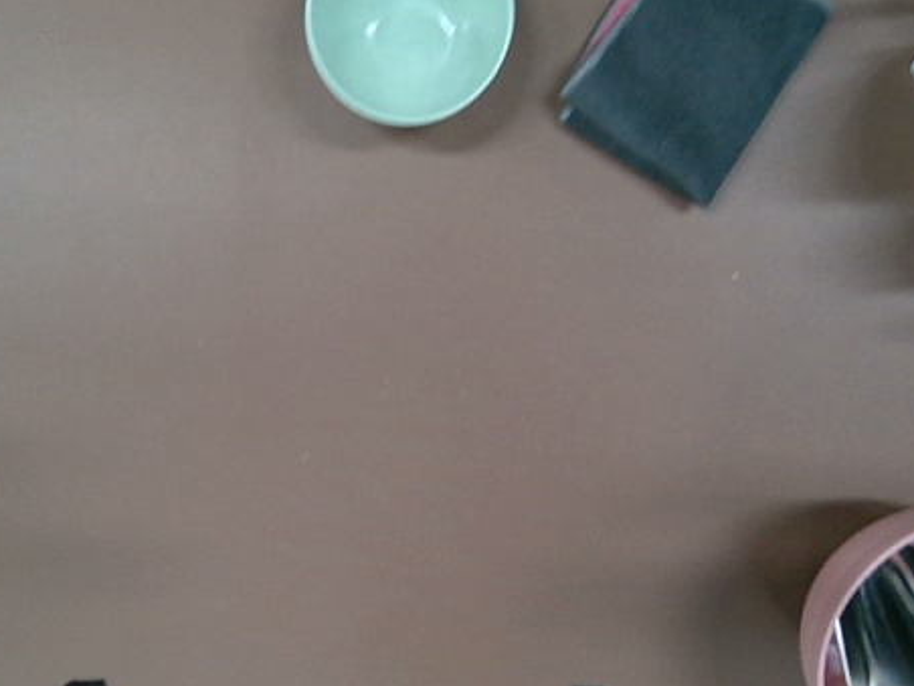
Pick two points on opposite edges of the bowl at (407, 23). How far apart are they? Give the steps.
Real size ≈ 12.1 cm
Edges: (306, 29), (512, 29)
Size in the image = 512 - 306 = 206 px
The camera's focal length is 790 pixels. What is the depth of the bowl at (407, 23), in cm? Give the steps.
Distance = focal length * real size / size in the image = 790 * 12.1 / 206 = 46.4 cm
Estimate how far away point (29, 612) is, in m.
0.578
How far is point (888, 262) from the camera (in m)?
0.503
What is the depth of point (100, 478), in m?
0.557
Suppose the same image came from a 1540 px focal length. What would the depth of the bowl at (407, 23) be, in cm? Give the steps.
Distance = focal length * real size / size in the image = 1540 * 12.1 / 206 = 90.5 cm
